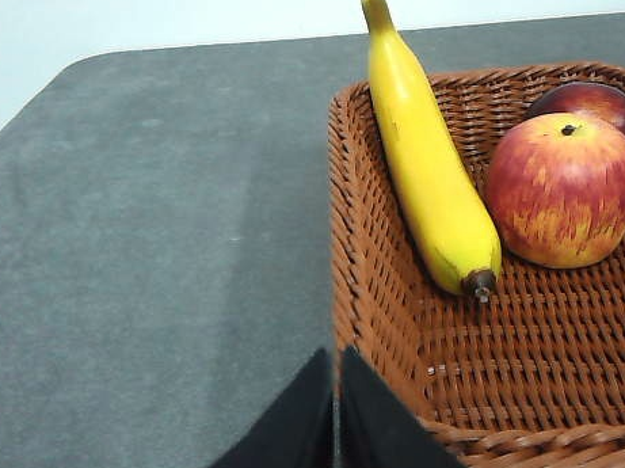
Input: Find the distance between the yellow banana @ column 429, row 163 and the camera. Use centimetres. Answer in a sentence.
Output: Measured from the camera, the yellow banana @ column 429, row 163 is 31.6 cm away.
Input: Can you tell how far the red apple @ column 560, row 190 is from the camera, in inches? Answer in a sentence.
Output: Looking through the camera, the red apple @ column 560, row 190 is about 10.9 in away.
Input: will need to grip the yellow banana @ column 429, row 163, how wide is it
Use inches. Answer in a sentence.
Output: The width of the yellow banana @ column 429, row 163 is 1.5 in.
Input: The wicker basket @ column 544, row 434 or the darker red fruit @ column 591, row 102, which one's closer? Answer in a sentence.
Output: Between the darker red fruit @ column 591, row 102 and the wicker basket @ column 544, row 434, the lens is nearest to the wicker basket.
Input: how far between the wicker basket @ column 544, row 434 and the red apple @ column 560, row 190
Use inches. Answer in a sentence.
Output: The estimated distance from the red apple @ column 560, row 190 to the wicker basket @ column 544, row 434 is 5.2 in.
